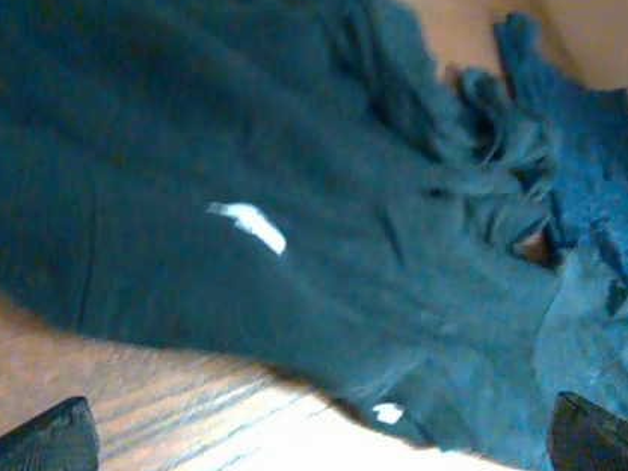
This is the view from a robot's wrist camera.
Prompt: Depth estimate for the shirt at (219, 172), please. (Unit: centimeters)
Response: It's about 21.7 centimeters away.

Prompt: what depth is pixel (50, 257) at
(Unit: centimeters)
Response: It's roughly 16.0 centimeters from the lens.

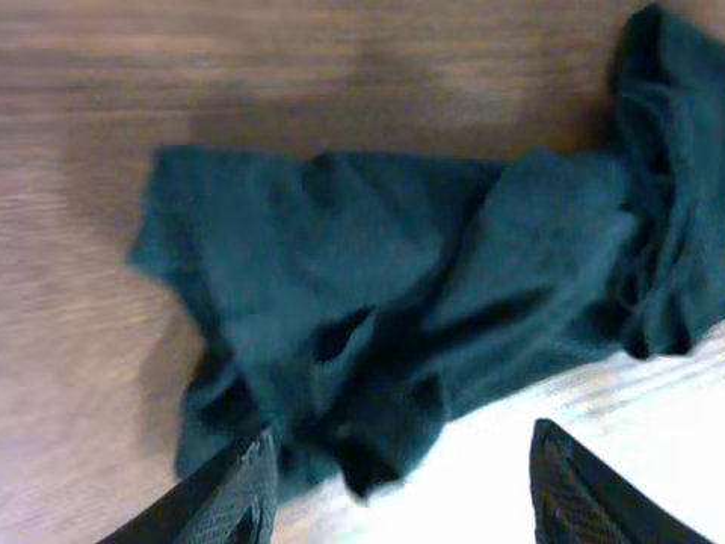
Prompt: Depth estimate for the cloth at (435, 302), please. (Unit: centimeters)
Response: It's about 16.5 centimeters away.

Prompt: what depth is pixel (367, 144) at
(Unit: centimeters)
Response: It's roughly 17.9 centimeters from the lens.

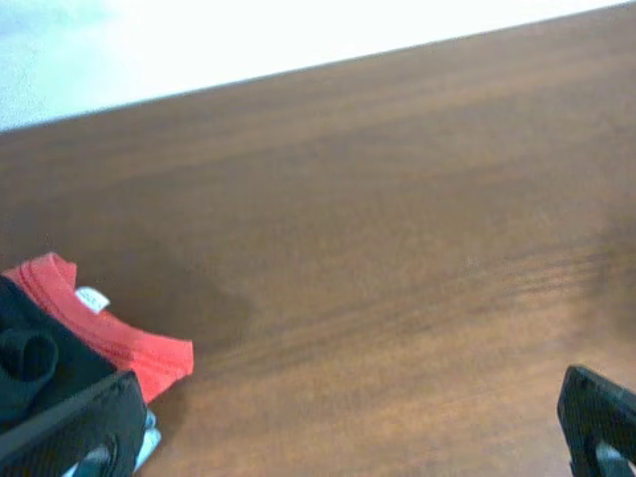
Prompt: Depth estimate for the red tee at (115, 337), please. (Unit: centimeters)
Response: It's about 32.8 centimeters away.

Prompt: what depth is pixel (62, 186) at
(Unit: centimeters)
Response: It's roughly 53.6 centimeters from the lens.

